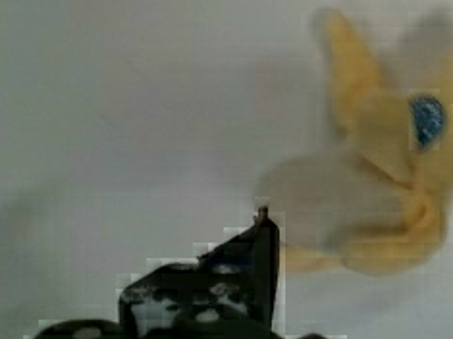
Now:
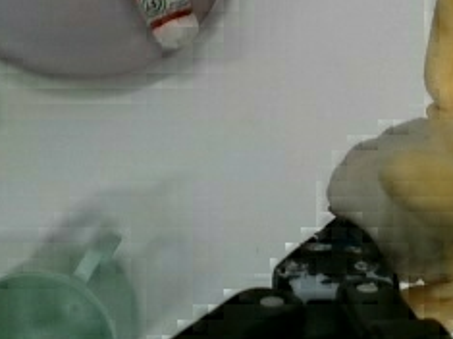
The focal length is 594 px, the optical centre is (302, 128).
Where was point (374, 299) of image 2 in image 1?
on the gripper
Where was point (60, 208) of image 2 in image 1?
out of view
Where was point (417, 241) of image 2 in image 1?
moved
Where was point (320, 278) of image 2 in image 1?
on the gripper
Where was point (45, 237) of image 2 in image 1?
out of view
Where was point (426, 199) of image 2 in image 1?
moved
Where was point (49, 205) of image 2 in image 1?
out of view
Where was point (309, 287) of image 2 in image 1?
on the gripper
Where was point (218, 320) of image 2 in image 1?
on the gripper
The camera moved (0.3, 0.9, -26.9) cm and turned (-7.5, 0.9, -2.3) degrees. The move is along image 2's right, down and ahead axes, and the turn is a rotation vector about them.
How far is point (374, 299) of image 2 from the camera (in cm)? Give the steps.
In image 1: it moves with the camera, so can't triangulate
Depth ≈ 10.8 cm
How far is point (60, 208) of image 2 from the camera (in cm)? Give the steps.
In image 1: out of view, so can't triangulate
Depth ≈ 49.6 cm
